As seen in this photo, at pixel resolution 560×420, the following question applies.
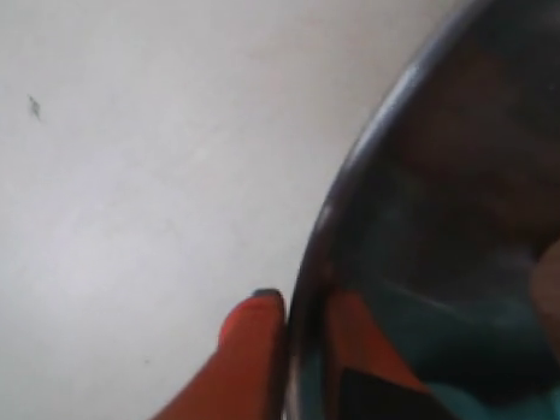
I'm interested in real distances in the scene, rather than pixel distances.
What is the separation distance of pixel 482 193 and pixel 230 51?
0.088 metres

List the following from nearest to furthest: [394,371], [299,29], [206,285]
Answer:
[394,371]
[299,29]
[206,285]

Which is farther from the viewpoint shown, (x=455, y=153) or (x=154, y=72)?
(x=154, y=72)

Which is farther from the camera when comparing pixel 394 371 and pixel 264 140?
pixel 264 140

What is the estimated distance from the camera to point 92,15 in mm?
176

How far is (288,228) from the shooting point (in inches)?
7.50

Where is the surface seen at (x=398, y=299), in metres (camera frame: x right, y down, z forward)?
(0.025, 0.019, 0.125)

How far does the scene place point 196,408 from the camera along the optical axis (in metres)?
0.077

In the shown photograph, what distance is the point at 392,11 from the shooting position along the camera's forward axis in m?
0.164

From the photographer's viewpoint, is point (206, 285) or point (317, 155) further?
point (206, 285)

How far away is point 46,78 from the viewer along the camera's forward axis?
0.184 metres

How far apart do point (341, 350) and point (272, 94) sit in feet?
0.332

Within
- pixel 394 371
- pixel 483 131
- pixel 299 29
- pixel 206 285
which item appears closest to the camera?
pixel 394 371

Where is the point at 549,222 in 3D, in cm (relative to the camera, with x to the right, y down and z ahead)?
(5.7, 0.3, 12.4)

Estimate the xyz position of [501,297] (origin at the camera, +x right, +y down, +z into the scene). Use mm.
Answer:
(48, 19, 129)

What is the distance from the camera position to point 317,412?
0.400ft

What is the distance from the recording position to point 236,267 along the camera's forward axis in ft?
0.650

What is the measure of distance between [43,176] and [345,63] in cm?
10.3

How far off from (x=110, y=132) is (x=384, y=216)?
0.345 feet

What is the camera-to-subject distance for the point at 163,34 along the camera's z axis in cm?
17.5

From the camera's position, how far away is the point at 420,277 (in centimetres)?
12.5

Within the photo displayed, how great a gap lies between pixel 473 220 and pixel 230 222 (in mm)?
90

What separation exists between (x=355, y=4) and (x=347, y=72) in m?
0.019
